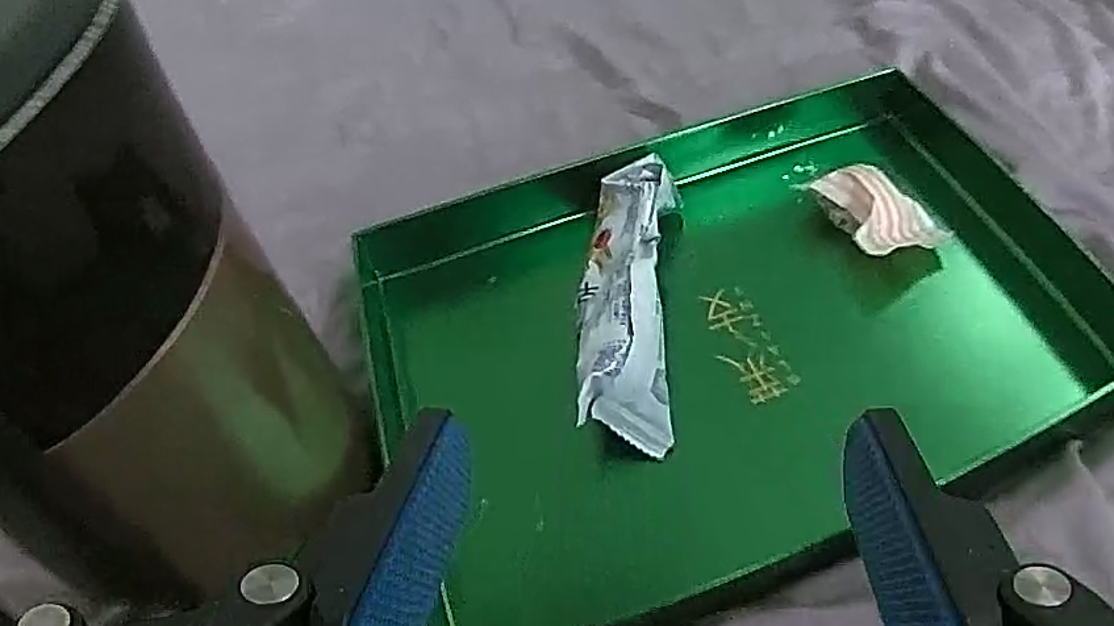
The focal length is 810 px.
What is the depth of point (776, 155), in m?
0.425
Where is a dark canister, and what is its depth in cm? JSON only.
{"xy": [29, 279], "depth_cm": 13.2}
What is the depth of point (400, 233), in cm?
37.7
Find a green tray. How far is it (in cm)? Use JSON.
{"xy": [1029, 253], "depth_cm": 34.9}
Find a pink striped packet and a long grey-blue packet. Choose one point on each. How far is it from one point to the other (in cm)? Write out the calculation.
Pink striped packet: at (877, 213), depth ≈ 35.6 cm
Long grey-blue packet: at (628, 318), depth ≈ 31.1 cm
Gap across the image ≈ 11.9 cm
Depth gap = 35.6 - 31.1 = 4.5 cm
Straight-line distance = √(gap across the image² + depth gap²) = √(11.9² + 4.5²) = 12.7 cm
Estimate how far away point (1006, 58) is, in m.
0.454
